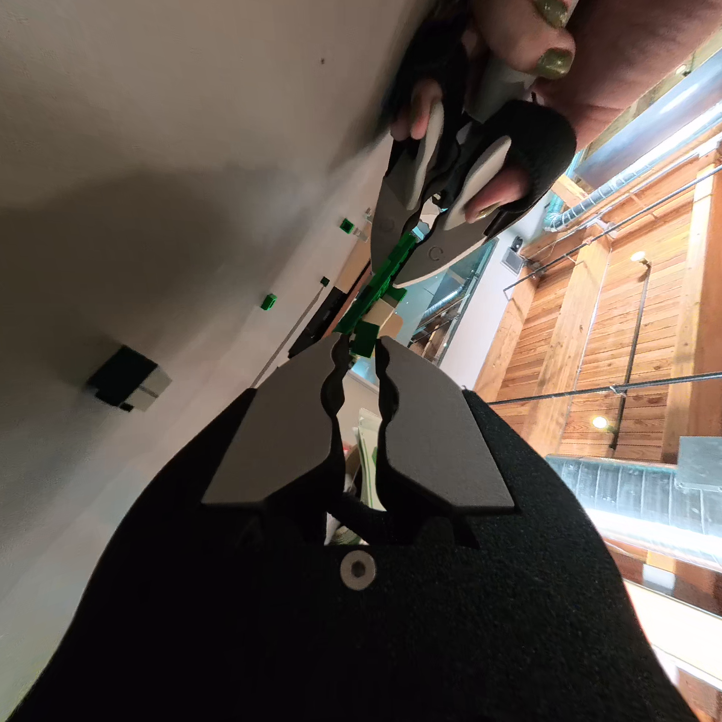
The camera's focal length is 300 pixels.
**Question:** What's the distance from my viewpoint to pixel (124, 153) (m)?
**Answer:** 0.039 m.

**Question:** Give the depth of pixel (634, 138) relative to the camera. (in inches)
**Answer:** 148.0 in.

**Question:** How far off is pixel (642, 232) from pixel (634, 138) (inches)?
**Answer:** 44.9 in.

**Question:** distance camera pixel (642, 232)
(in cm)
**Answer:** 403.1 cm.

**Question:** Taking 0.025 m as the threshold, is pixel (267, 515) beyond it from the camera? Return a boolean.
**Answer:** True

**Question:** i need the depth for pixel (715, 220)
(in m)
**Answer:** 2.851 m.

